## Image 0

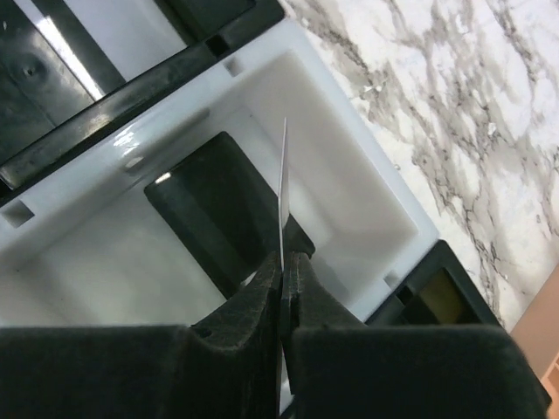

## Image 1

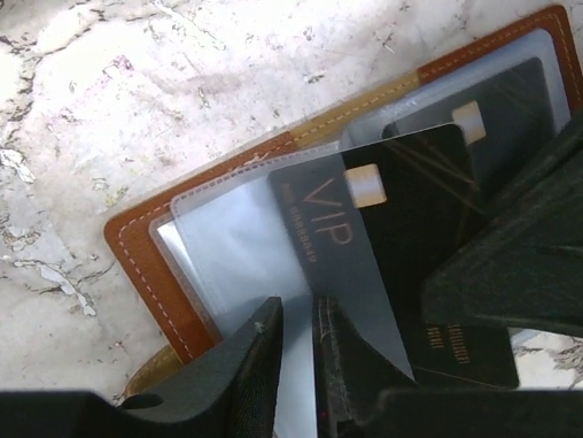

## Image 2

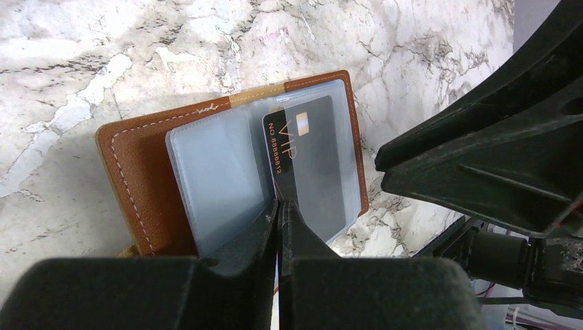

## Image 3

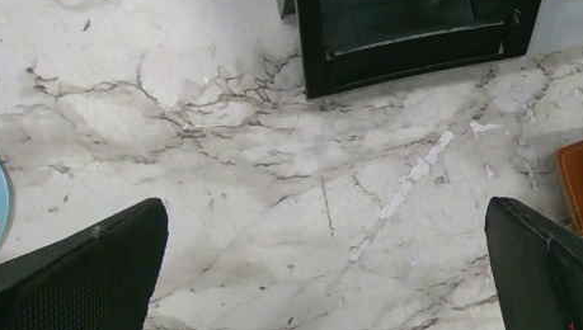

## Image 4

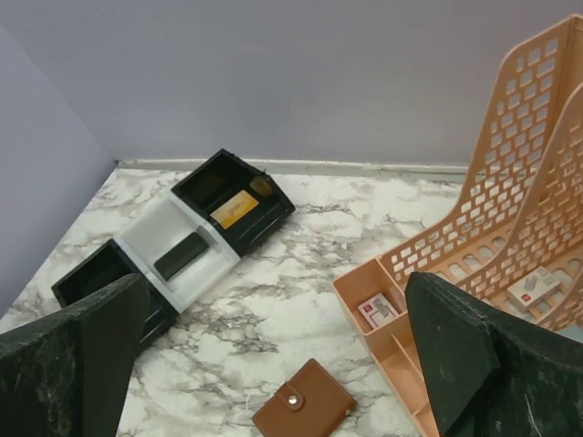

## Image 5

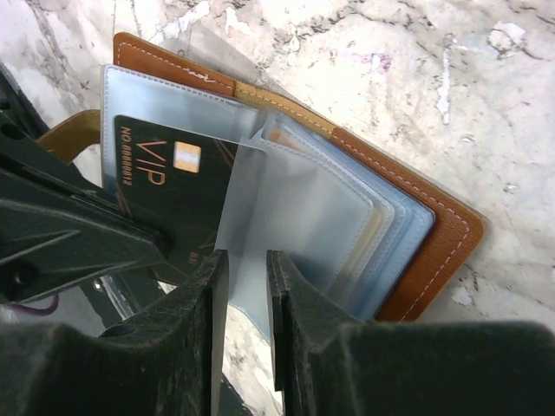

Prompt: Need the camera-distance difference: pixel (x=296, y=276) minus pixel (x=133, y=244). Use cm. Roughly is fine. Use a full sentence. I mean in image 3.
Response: Pixel (x=296, y=276) sits deeper in the scene than pixel (x=133, y=244), by 16 cm.

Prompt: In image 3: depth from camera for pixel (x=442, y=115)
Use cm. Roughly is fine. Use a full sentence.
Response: From where the picture was taken, pixel (x=442, y=115) is about 30 cm away.

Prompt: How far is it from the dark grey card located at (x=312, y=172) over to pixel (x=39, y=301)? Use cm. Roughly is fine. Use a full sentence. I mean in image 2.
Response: The actual distance between the dark grey card located at (x=312, y=172) and pixel (x=39, y=301) is close to 14 cm.

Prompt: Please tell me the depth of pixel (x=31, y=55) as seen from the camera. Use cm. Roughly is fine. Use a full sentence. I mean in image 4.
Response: In camera coordinates, pixel (x=31, y=55) has a depth of 86 cm.

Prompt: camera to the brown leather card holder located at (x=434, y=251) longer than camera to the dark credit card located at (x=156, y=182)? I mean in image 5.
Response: no

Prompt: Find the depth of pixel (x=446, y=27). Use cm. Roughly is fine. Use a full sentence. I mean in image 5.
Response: Along the camera's viewing axis, pixel (x=446, y=27) is 10 cm out.

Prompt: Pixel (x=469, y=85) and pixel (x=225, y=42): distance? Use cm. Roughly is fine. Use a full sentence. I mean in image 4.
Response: The estimated distance from pixel (x=225, y=42) to pixel (x=469, y=85) is 36 cm.

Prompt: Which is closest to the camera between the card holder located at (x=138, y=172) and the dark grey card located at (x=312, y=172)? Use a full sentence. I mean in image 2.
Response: The card holder located at (x=138, y=172) and the dark grey card located at (x=312, y=172) differ in depth, and the closer of them is the card holder.

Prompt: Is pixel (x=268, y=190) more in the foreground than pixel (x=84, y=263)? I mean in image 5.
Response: yes

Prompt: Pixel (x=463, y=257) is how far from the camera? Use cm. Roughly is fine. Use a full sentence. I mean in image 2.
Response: Pixel (x=463, y=257) sits 37 cm from the camera.

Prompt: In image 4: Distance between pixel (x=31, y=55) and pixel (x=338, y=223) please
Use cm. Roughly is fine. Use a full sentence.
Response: The segment joining pixel (x=31, y=55) and pixel (x=338, y=223) has a length of 68 cm.

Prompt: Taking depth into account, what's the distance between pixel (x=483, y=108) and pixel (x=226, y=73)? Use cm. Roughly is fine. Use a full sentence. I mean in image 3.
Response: The Euclidean distance from pixel (x=483, y=108) to pixel (x=226, y=73) measures 15 cm.

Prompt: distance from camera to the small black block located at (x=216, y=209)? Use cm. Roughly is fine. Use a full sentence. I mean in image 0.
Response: Relative to the camera, the small black block located at (x=216, y=209) sits at a depth of 22 cm.

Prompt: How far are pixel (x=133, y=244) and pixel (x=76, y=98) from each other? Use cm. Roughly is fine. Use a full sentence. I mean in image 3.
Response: Pixel (x=76, y=98) lies at a distance from pixel (x=133, y=244) of about 18 cm.

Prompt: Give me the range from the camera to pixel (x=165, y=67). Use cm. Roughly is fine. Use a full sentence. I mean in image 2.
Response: Looking through the camera, pixel (x=165, y=67) is about 12 cm away.

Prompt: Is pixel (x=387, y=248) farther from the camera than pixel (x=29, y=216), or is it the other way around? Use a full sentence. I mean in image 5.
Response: Seen from the camera, of pixel (x=387, y=248) and pixel (x=29, y=216) the further one is pixel (x=29, y=216).

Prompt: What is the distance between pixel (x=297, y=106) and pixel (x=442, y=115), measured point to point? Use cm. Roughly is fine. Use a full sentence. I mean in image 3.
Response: From pixel (x=297, y=106) to pixel (x=442, y=115) it is 8 cm.

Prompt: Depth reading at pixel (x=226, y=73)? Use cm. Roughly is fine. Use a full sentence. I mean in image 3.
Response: Looking through the camera, pixel (x=226, y=73) is about 30 cm away.

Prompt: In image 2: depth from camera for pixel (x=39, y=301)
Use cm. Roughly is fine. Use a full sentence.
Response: The camera's distance to pixel (x=39, y=301) comes out to 3 cm.

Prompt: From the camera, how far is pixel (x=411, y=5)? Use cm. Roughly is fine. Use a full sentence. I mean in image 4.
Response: Pixel (x=411, y=5) has a depth from the camera of 53 cm.

